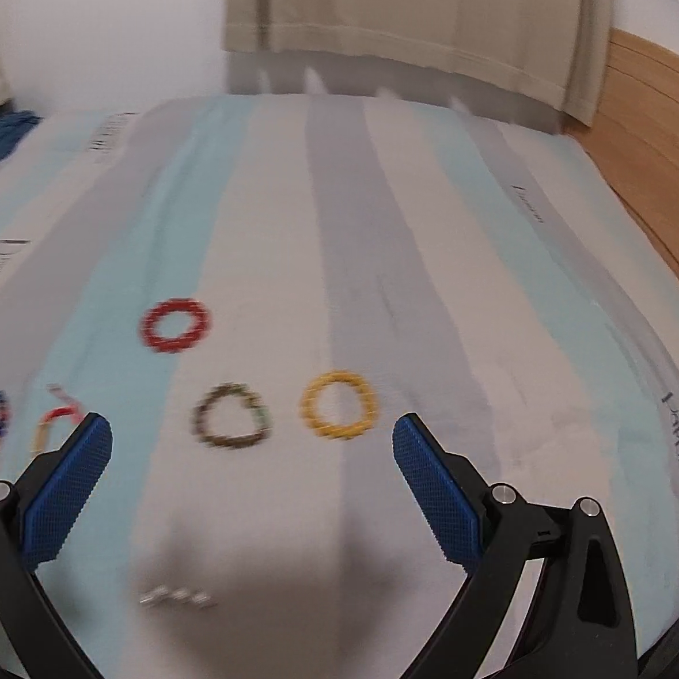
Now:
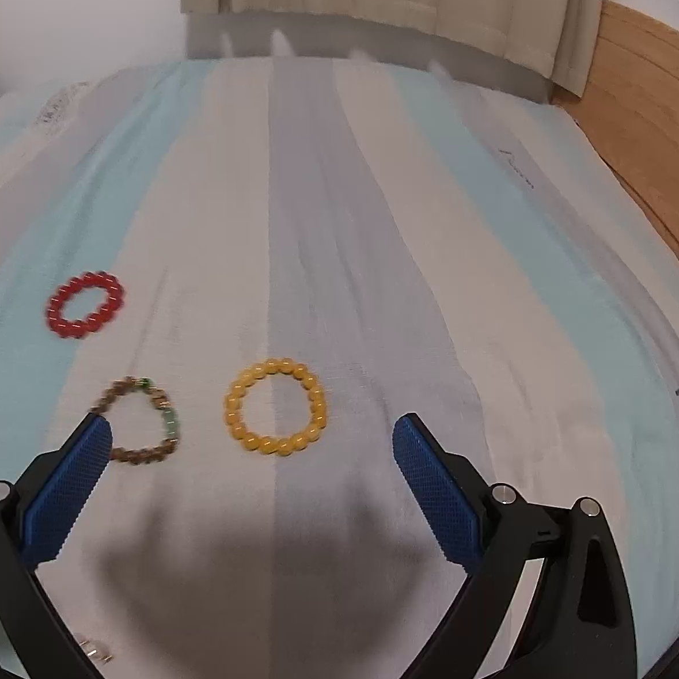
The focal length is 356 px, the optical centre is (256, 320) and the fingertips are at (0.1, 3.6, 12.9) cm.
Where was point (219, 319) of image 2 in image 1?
[290, 340]
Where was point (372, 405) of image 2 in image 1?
[408, 404]
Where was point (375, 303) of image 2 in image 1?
[408, 327]
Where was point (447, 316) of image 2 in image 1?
[464, 338]
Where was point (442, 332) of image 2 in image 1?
[459, 351]
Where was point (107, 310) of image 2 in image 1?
[197, 330]
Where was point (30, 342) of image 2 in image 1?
[128, 355]
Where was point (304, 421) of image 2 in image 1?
[359, 415]
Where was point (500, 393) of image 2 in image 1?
[504, 400]
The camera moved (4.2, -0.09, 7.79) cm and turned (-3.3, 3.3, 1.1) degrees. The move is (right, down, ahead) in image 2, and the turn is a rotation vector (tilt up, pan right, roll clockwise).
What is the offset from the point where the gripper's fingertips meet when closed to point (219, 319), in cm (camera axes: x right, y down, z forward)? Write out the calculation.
In image 1: (290, 340)
Lens distortion: small
With the camera's turn undone = (290, 340) rotated by (3.3, -3.3, -1.1) degrees = (270, 319)
Shift in x = 270 − 219 = 51 px
Pixels from centre = 270 − 256 = 14 px
Depth = (focal length × move right − pixels from centre × move ahead) ÷ shift = (356 × 4.2 − 14 × 7.79) ÷ 51 = (1495.2 − 109.06) ÷ 51 = 1386.14 ÷ 51 = 27.2 cm
Right of the camera = (x − centre x) × depth ÷ focal length = (219 − 256) × 27.2 ÷ 356 = -2.8 cm
Down from the camera = (y − centre y) × depth ÷ focal length = (319 − 320) × 27.2 ÷ 356 = -0.1 cm
From the fingertips = (right, down, depth) − fingertips = (-2.8, -0.1, 27.2) − (0.1, 3.6, 12.9) = (-2.9, -3.7, 14.3) cm
Between the fingers? no
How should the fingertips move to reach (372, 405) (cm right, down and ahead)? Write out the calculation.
In image 1: (408, 404)
Lens distortion: too large to triangulate
Depth by eye ≈ 21.5 cm
Right of the camera ≈ 7.5 cm
Down from the camera ≈ 5.4 cm
From the fingertips = (right, down, depth) − fingertips = (7.5, 5.4, 21.5) − (0.1, 3.6, 12.9) = (7.4, 1.8, 8.6) cm
Between the fingers? no
